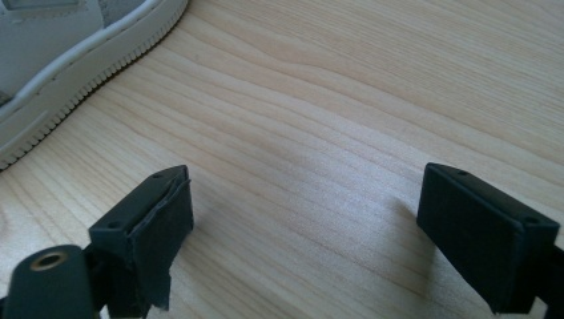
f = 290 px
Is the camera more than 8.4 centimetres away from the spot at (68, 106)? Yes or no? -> yes
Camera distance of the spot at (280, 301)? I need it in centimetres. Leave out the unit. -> 9.0
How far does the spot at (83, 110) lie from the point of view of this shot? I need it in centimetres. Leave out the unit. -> 12.6
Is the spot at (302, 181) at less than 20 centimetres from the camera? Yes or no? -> yes
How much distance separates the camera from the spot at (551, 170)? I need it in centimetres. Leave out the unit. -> 11.3
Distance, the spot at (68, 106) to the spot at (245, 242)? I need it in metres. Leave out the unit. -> 0.095
